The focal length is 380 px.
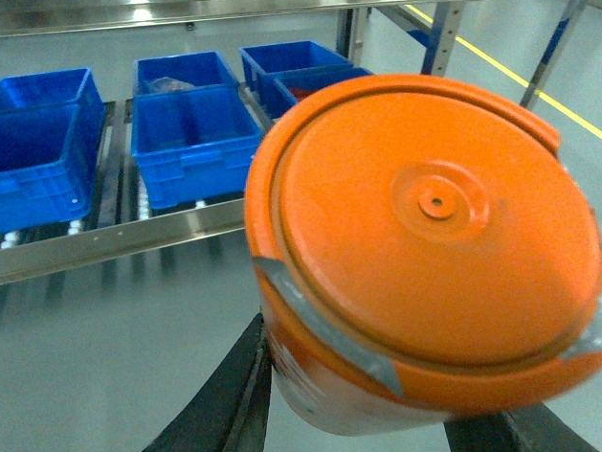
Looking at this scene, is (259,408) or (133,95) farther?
(133,95)

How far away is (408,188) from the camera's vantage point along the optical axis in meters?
0.066

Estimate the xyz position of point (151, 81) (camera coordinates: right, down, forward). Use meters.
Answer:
(-0.563, -0.545, 1.470)

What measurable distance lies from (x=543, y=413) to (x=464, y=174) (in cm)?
4.7

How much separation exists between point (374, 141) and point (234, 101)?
1.259 m

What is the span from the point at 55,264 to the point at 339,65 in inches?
43.49

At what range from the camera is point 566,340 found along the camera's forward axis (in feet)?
0.210

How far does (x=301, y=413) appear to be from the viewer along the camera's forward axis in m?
0.105

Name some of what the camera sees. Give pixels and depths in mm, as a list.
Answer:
- orange cap (427, 235): 67 mm

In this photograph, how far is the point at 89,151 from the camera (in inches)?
46.23

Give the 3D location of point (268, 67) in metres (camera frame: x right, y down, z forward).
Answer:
(-0.145, -0.712, 1.740)

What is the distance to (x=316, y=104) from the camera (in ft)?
0.217

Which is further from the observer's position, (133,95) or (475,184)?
(133,95)

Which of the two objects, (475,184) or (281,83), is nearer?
(475,184)

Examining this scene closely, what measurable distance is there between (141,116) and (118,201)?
0.310 meters

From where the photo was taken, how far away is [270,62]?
1.732m

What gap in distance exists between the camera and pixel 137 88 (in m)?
1.303

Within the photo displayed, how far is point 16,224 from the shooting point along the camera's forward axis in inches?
37.72
